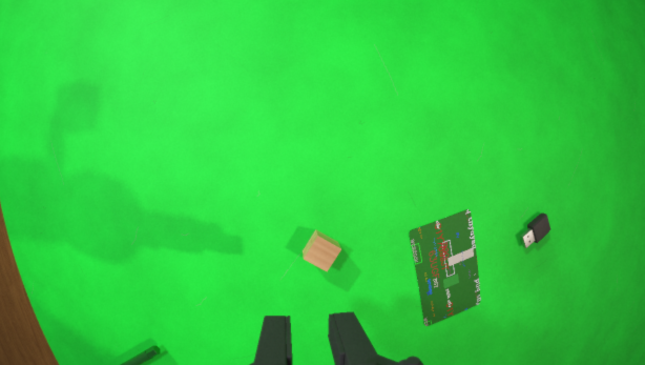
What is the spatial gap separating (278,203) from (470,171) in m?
0.146

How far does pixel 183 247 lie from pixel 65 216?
0.113 m

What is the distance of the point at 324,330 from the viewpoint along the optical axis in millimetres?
223

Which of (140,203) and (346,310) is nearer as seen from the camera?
(140,203)

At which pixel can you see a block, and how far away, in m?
(321, 250), 0.199 m

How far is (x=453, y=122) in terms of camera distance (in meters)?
0.220

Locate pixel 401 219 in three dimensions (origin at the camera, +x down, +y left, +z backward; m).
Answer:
(0.026, -0.057, -0.221)

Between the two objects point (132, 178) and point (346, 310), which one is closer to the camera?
point (132, 178)

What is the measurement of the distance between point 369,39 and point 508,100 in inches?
4.98

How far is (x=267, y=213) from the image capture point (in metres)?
0.212

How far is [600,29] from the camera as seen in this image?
0.758 ft

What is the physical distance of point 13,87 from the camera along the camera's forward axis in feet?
0.589

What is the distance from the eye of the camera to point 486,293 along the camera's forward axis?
0.770 feet

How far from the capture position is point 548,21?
0.223 meters

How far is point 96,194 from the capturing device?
0.650 feet

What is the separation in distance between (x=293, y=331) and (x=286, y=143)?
14.1cm

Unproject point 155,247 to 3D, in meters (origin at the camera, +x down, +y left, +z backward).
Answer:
(0.049, 0.122, -0.206)

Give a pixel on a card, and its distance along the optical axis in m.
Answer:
[445,266], 0.227 m

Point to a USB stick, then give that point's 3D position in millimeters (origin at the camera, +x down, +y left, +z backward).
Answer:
[536, 230], at (42, -184, -225)
